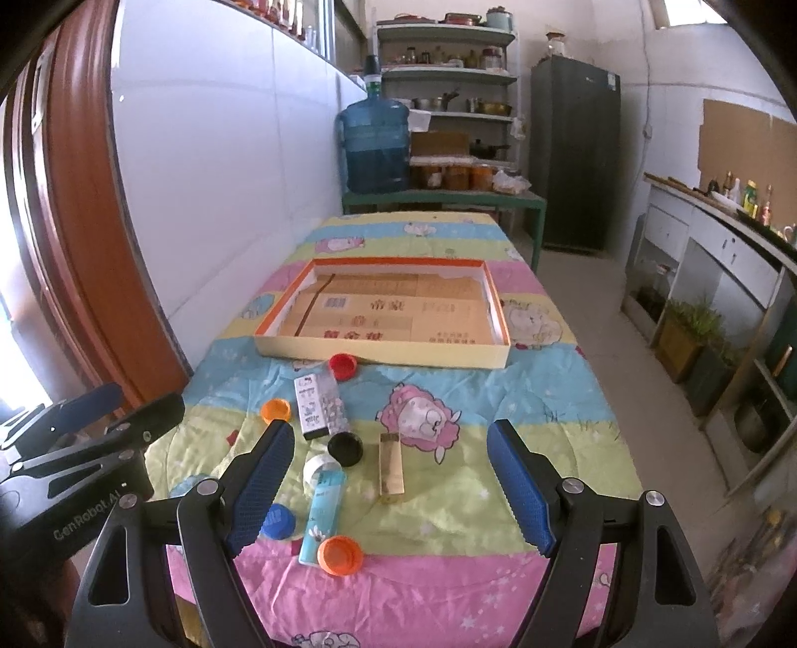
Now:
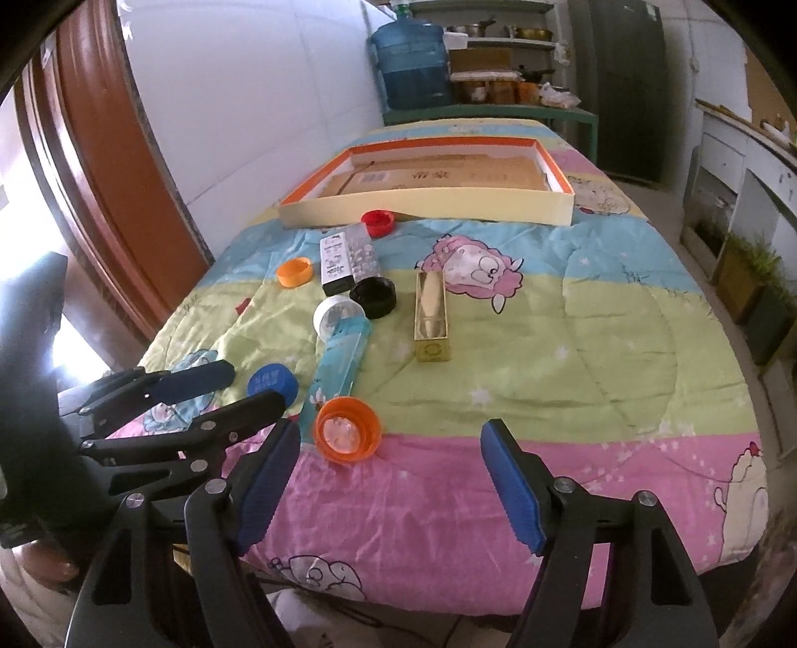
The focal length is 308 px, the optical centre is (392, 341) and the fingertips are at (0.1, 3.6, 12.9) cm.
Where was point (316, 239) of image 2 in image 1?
[289, 376]
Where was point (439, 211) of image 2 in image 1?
[394, 358]
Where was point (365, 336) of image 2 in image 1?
[343, 485]
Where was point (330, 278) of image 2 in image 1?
[309, 427]
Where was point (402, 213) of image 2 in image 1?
[363, 358]
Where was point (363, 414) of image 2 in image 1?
[348, 545]
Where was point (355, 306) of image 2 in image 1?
[334, 462]
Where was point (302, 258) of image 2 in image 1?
[281, 399]
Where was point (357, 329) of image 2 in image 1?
[337, 481]
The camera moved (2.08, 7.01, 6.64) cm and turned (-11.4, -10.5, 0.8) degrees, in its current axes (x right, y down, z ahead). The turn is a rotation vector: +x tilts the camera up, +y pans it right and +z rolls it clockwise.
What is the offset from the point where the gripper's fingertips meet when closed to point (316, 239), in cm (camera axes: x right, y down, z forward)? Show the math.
Match in image 1: (289, 376)
Lens distortion: too large to triangulate
Depth by eye ≈ 28.0 cm
Right of the camera ≈ -7.4 cm
Down from the camera ≈ -9.8 cm
Offset = (right, down, depth) - fingertips = (-7.4, -9.8, 28.0) - (0.1, 3.6, 12.9) = (-7.5, -13.4, 15.1) cm
Would closing now pinch that exact spot? no
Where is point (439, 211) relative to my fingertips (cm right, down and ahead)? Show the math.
Match in image 1: (394, 358)
Lens distortion: too large to triangulate
Depth by eye ≈ 25.9 cm
Right of the camera ≈ 4.2 cm
Down from the camera ≈ -11.7 cm
Offset = (right, down, depth) - fingertips = (4.2, -11.7, 25.9) - (0.1, 3.6, 12.9) = (4.1, -15.3, 13.0) cm
Would closing now pinch that exact spot? no
